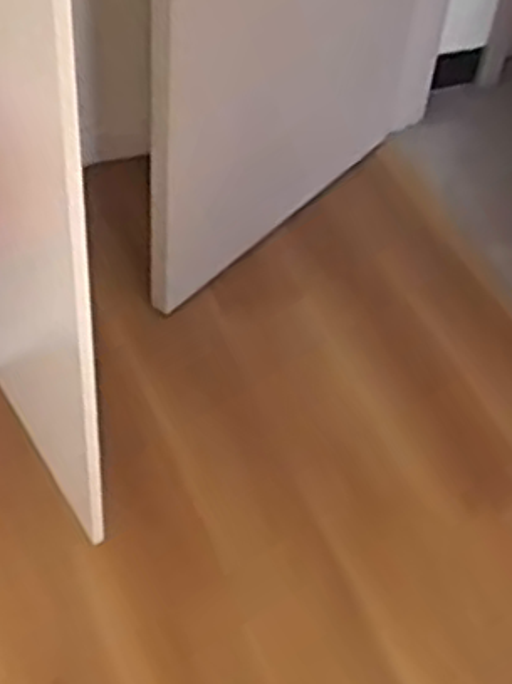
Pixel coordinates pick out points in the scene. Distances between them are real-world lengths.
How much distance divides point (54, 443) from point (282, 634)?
1.683 feet

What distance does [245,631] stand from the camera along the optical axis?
153.2 cm

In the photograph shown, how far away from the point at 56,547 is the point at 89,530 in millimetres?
61

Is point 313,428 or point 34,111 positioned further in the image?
point 313,428

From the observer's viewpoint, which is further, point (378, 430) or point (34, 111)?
point (378, 430)

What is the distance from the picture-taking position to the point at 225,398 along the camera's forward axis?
76.50 inches

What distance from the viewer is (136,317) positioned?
2046 mm

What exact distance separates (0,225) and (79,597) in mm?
624

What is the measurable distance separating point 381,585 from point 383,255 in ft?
3.363

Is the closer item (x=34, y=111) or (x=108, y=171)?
(x=34, y=111)

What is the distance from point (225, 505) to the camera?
1728 mm

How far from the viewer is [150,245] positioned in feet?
6.680

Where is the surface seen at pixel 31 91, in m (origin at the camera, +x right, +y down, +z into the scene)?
(-0.325, -0.355, 1.466)

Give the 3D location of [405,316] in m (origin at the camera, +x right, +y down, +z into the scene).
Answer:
(0.327, -0.051, 2.229)

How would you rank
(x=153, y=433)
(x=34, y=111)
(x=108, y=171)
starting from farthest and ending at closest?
(x=108, y=171), (x=153, y=433), (x=34, y=111)

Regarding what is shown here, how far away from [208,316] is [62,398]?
21.15 inches

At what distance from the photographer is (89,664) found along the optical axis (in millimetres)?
1460

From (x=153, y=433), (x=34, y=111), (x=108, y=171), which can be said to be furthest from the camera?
(x=108, y=171)

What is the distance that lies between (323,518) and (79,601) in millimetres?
458

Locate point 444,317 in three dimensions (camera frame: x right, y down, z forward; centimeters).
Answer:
(41.7, -4.7, 225.5)

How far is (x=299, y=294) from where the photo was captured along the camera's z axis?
2.247 meters

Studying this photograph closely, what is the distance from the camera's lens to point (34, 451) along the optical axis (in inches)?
67.61

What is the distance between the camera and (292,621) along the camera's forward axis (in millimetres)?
1566
